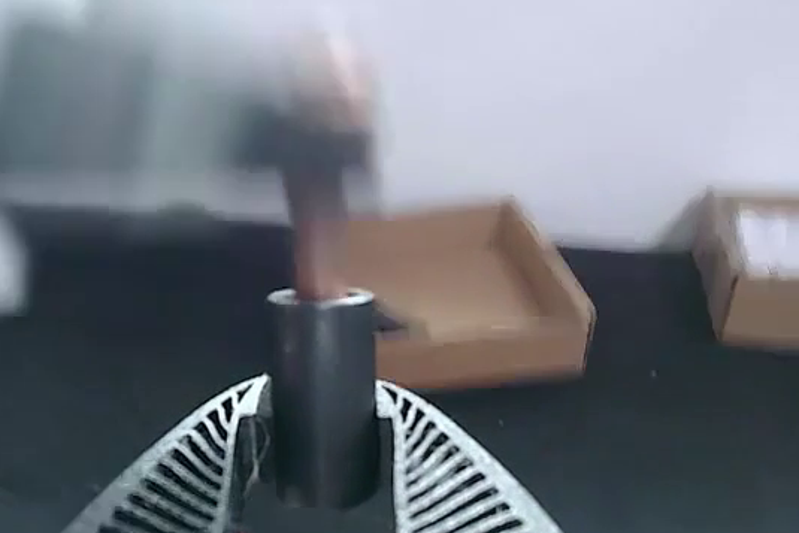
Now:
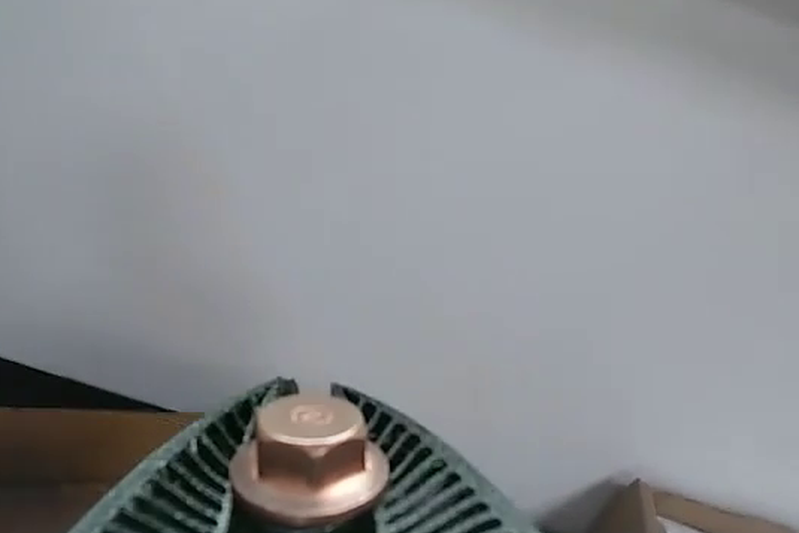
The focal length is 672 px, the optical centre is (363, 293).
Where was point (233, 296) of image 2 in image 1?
[460, 152]
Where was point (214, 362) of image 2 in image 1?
[455, 199]
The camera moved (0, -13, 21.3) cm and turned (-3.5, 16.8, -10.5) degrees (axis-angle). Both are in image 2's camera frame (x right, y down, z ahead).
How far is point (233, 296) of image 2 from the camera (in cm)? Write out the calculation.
Same point in image 1: (460, 152)
Lens distortion: small
Corrected for the turn = (460, 152) rotated by (3.5, -16.8, 10.5) degrees = (291, 111)
Shift in y = 111 - 296 = -185 px
Pixels from centre = 111 - 293 = -182 px
Depth = (focal length × move down - pixels from centre × move ahead) / shift = (672 × (-13) - (-182) × 21.3) / (-185) = (-8736 - (-3876.6)) / (-185) = -4859.4 / (-185) = 26.3 cm
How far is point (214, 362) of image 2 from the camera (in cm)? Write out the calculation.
Same point in image 1: (455, 199)
Lens distortion: small
Corrected for the turn = (455, 199) rotated by (3.5, -16.8, 10.5) degrees = (277, 157)
Shift in y = 157 - 362 = -205 px
Pixels from centre = 157 - 293 = -136 px
Depth = (focal length × move down - pixels from centre × move ahead) / shift = (672 × (-13) - (-136) × 21.3) / (-205) = (-8736 - (-2896.8)) / (-205) = -5839.2 / (-205) = 28.5 cm
